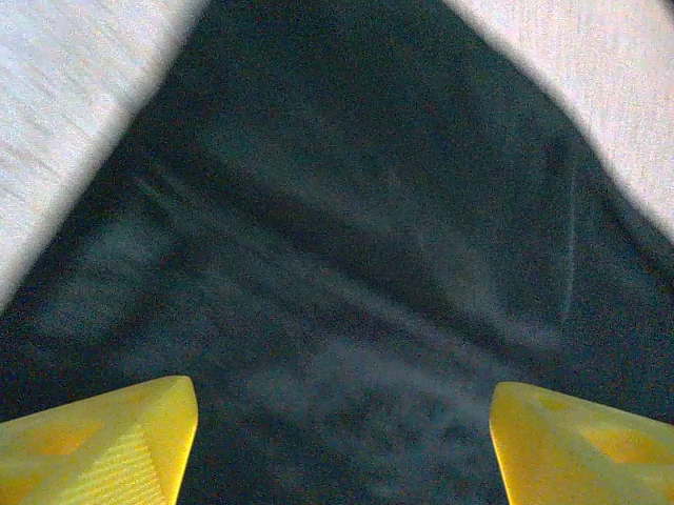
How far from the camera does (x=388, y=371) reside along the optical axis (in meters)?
0.23

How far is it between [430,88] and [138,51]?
0.16 m

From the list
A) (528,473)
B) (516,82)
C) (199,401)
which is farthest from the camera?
(516,82)

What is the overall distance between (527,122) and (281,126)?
0.608 ft

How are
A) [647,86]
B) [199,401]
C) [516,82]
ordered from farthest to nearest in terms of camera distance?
[647,86] → [516,82] → [199,401]

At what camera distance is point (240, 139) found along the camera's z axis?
0.651 ft

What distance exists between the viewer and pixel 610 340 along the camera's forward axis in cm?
32.5

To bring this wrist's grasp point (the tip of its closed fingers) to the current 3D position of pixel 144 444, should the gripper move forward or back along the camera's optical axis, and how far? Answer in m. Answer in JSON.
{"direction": "back", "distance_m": 0.021}

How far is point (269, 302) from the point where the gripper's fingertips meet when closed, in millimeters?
115

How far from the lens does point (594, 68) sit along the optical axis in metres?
0.33

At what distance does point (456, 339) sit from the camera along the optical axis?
0.834ft

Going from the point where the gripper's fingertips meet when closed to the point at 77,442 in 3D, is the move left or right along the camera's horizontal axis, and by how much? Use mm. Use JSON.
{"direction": "left", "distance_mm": 47}

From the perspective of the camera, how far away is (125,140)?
176 millimetres

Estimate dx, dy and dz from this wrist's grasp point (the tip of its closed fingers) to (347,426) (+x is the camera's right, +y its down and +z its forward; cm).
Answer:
(0.4, 5.9, 12.6)

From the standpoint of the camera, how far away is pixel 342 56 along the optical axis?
0.739 ft

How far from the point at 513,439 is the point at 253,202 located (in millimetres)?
154

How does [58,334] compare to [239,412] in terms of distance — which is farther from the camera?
[239,412]

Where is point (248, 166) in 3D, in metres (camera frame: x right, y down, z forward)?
(-0.043, -0.042, 0.200)

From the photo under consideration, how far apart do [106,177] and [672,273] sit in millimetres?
453

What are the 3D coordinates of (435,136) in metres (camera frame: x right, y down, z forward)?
(0.061, -0.072, 0.253)

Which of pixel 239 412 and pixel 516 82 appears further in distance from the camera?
pixel 516 82

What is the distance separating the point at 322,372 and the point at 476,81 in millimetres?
210

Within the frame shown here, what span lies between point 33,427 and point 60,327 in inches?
4.47

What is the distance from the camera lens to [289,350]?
20.6 cm

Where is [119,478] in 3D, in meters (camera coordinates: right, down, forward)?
(-0.035, 0.036, 0.065)

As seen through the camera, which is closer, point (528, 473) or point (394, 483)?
point (528, 473)

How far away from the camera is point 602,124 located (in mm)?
331
